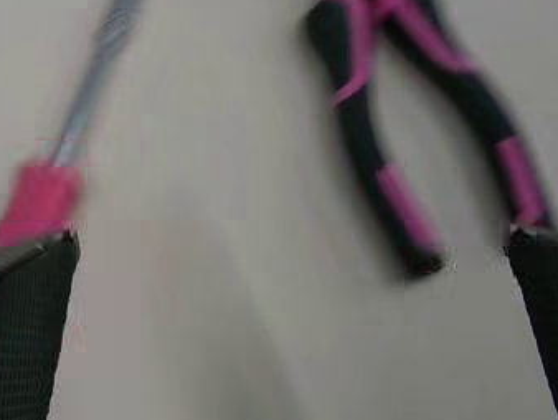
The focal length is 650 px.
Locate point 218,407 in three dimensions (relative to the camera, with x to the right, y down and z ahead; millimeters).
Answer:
(-17, 53, 174)

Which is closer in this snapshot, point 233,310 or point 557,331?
point 557,331

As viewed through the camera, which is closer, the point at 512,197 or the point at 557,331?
the point at 557,331

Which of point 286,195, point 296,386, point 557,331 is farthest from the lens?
point 286,195

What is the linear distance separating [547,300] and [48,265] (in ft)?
0.230

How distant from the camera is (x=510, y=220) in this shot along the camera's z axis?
0.196 metres

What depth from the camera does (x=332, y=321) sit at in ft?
0.608

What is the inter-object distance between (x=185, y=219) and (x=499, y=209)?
0.096 metres

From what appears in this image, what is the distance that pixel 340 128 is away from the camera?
0.683 ft

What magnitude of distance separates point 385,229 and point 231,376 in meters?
0.061

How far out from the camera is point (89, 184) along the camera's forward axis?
20.0 cm

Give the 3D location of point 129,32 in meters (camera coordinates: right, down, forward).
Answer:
(-0.054, -0.064, 0.229)

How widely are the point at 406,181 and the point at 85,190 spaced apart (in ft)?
0.330

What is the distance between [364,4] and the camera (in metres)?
0.224

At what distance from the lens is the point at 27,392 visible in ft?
0.258

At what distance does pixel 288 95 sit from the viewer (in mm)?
219

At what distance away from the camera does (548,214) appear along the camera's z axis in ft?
0.632

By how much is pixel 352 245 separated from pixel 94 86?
0.335ft

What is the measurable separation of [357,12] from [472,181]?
0.227 feet

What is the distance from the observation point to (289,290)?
0.620 ft

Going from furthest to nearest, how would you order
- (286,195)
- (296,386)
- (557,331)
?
(286,195) → (296,386) → (557,331)

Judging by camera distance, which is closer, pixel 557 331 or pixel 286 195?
pixel 557 331

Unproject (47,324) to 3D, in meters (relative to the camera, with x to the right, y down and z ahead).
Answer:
(-0.032, 0.016, 0.087)
